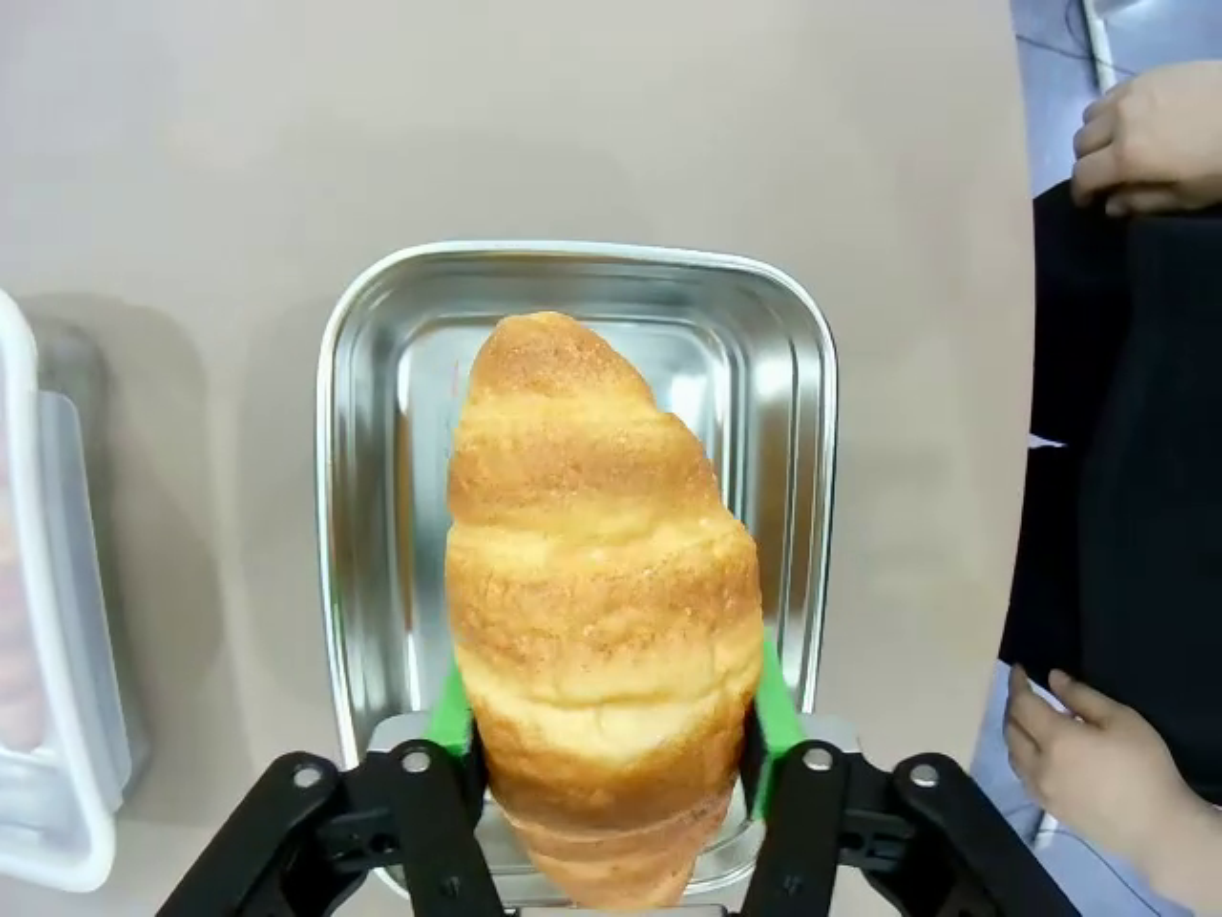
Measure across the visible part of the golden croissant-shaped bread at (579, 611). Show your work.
Physical size ~ 5.2 cm
Edge pixels: (451, 623), (759, 596)
Apparent size = sqrt((759 - 451)**2 + (623 - 596)**2) = 309 px
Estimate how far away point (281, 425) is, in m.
0.199
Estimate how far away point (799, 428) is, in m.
0.182
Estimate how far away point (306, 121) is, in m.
0.187
